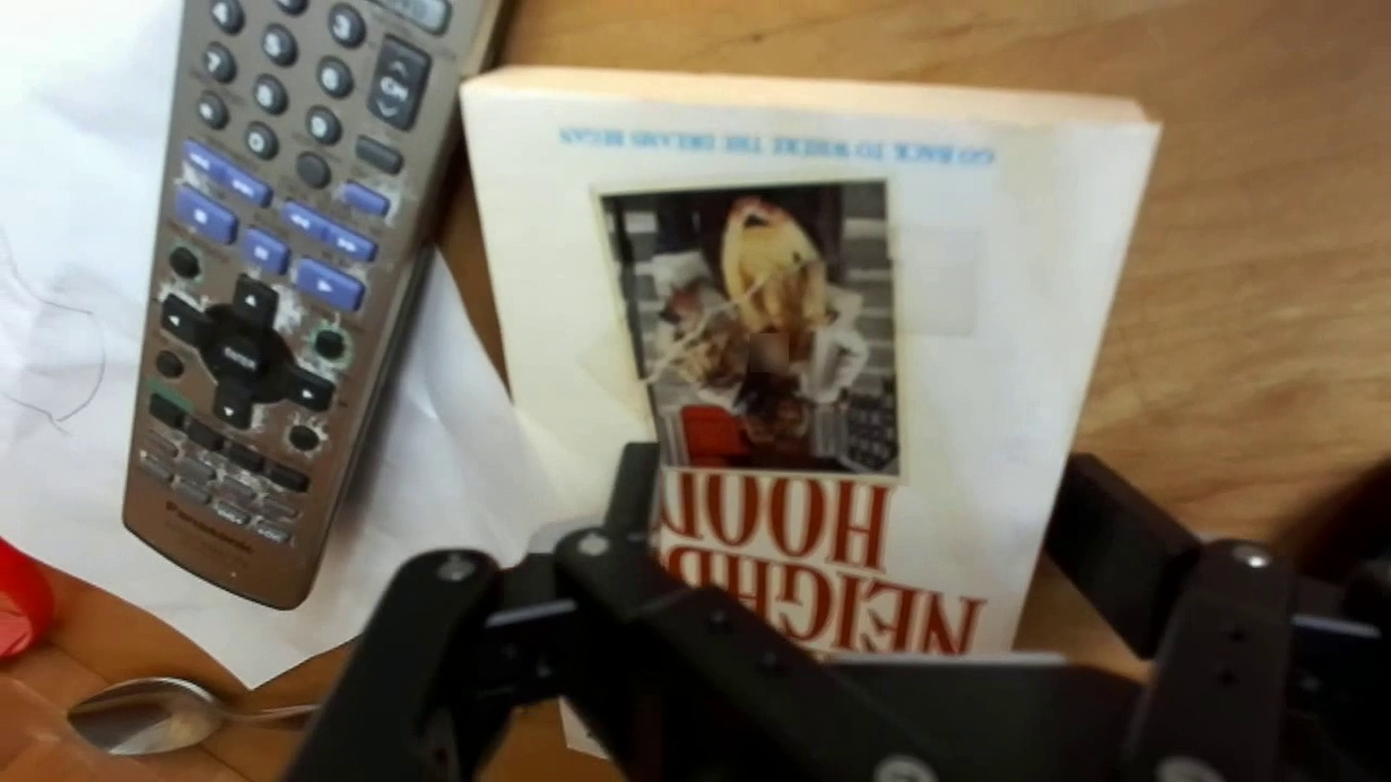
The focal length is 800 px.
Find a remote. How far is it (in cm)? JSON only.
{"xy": [316, 131], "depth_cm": 13.9}
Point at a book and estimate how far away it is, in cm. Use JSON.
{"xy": [809, 259], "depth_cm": 12.7}
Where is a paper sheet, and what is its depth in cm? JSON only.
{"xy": [451, 484], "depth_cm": 20.7}
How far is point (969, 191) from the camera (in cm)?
11.5
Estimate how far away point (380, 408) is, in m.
0.198
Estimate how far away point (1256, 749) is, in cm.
7.2
